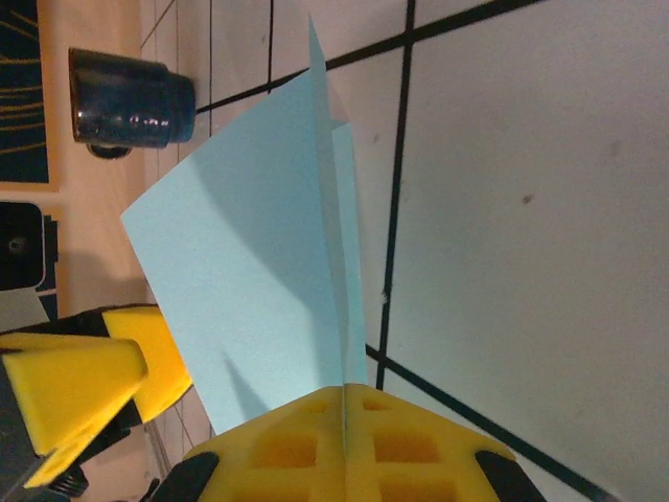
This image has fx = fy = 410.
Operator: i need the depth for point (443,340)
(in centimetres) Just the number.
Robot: 11.5
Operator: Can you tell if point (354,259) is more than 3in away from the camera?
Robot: yes
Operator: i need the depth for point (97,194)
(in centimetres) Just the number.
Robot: 58.0
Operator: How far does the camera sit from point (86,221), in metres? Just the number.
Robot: 0.579
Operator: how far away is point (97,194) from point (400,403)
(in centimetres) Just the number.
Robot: 62.0
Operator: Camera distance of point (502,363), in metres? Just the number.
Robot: 0.099
